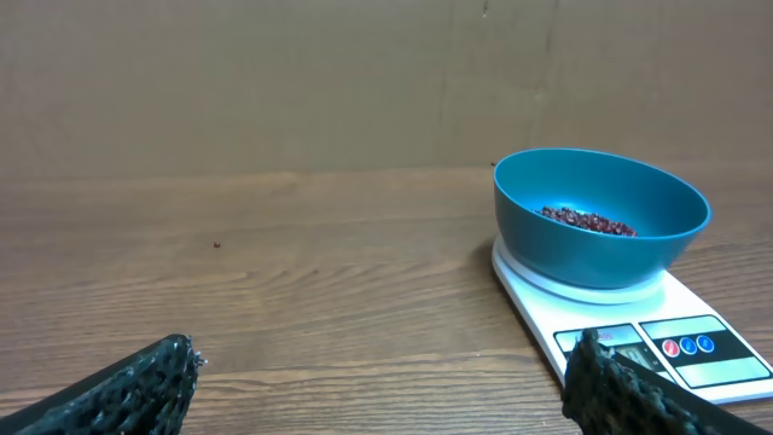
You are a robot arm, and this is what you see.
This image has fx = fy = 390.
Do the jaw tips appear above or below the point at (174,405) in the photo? Above
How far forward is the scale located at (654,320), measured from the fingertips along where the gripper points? 17.0 cm
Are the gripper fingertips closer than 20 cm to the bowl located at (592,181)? Nope
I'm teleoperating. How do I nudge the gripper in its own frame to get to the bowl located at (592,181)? Right 21.0 cm, down 7.1 cm and forward 30.7 cm
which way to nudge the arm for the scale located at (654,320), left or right Right
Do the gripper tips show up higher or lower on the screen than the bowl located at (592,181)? Lower
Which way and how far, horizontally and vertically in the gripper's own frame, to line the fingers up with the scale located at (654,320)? Right 21.0 cm and down 13.5 cm
